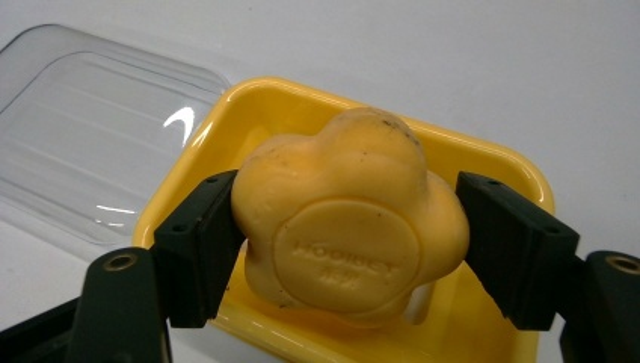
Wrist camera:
The width of the flower-shaped yellow soap is 5.2 cm.
